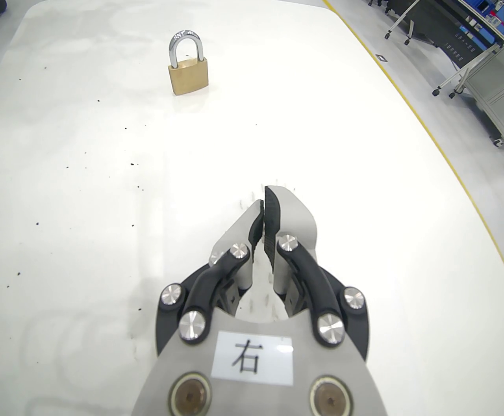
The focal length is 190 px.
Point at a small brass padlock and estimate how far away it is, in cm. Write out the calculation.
Location: (189, 74)
Endpoints: (169, 65), (204, 57)
Span in pixels = √((204 − 169)² + (65 − 57)²) = 36 px
True span ≈ 4.0 cm
Depth = focal length × true span / span in pixels = 190 × 4.0 / 36 = 21.1 cm
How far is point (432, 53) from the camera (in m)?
2.389
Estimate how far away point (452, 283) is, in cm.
18.8
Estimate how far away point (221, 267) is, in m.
0.077
